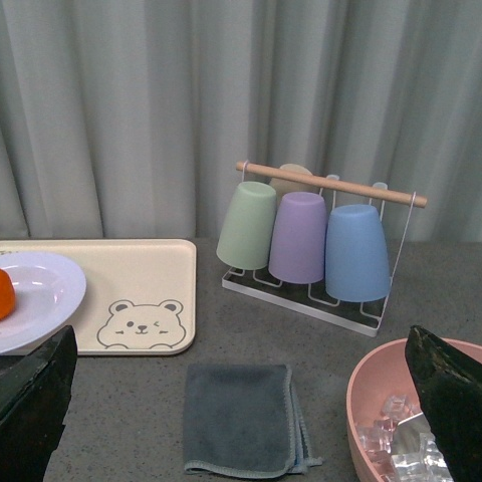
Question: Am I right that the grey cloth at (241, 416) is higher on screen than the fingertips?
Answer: No.

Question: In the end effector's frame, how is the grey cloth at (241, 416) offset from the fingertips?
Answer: Right by 0.033 m / down by 0.286 m / forward by 0.191 m.

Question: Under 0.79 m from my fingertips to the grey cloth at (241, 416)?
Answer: Yes.

